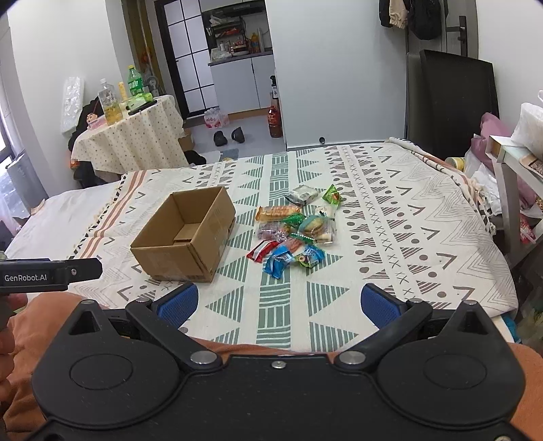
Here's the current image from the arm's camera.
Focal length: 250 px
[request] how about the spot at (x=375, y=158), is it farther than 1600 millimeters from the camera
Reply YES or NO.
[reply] NO
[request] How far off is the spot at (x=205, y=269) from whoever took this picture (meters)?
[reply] Approx. 0.443 meters
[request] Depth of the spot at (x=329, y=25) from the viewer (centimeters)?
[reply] Approx. 125.5 centimeters
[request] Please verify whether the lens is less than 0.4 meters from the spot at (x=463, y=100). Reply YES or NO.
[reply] NO
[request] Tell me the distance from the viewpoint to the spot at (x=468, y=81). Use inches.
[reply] Approx. 24.2 inches
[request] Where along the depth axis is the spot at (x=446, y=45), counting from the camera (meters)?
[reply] Approx. 0.850 meters
